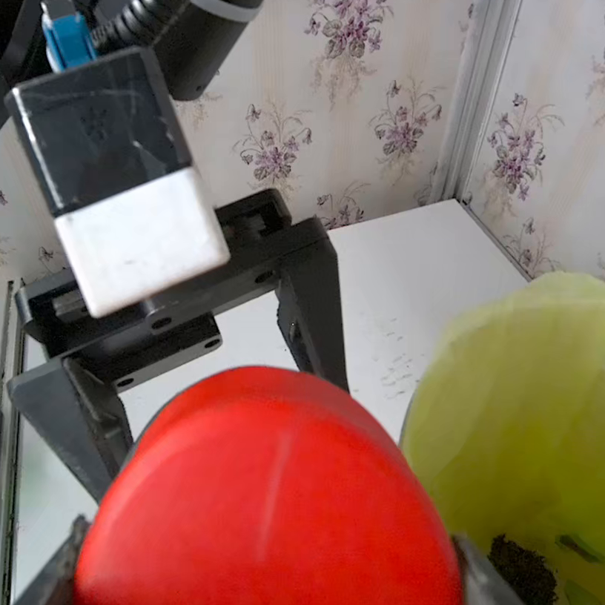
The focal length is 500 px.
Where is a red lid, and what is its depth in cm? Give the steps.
Position in the image: (271, 583)
Opposite edges: (84, 547), (451, 547)
Size in pixels = 451 - 84 = 367 px
Actual size ≈ 6.0 cm
Depth = focal length · actual size / size in pixels = 500 · 6.0 / 367 = 8.2 cm
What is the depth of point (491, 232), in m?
0.823
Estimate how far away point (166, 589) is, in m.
0.076
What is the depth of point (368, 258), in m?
0.771
